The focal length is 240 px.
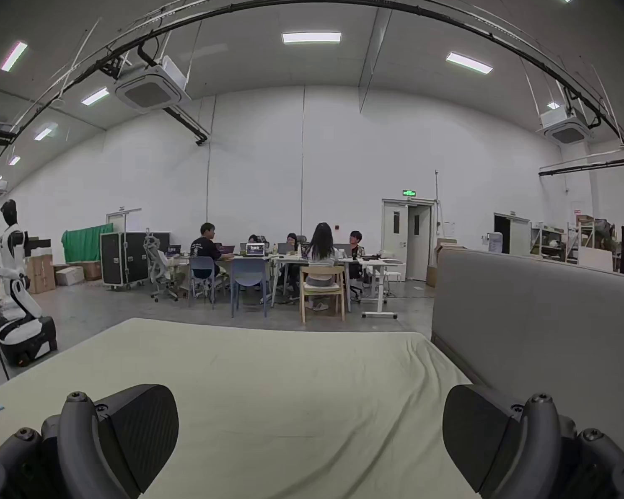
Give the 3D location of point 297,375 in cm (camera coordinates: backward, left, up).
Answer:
(-84.6, 5.7, -49.0)

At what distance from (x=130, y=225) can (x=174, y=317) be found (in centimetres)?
523.0

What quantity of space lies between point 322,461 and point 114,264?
18.446 feet

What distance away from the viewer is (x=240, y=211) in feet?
19.472

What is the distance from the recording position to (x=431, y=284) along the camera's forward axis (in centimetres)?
556.9

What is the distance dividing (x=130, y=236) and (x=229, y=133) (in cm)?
368.3

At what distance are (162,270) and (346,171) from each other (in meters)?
4.698

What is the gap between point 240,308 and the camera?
342.3cm

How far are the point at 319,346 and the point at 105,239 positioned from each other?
5.482m

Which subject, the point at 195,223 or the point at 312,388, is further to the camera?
the point at 195,223

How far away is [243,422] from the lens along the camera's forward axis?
1.816 ft

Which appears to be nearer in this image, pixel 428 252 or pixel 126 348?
pixel 126 348

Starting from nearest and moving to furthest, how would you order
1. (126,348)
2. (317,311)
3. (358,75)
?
(126,348)
(317,311)
(358,75)

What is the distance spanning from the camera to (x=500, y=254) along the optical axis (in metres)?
0.687

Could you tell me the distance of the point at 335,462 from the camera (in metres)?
0.417

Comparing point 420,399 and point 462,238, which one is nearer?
point 420,399

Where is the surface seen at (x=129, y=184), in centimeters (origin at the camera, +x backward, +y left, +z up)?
(-598.2, 570.8, 222.8)

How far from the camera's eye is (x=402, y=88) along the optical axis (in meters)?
5.537

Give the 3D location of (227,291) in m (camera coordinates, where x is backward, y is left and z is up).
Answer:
(-4.606, 1.726, -0.829)

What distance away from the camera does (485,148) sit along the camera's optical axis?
572.5 cm

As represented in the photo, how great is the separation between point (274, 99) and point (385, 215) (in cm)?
441.3

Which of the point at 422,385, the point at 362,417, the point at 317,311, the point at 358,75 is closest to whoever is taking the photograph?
the point at 362,417

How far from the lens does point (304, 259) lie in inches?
136.67
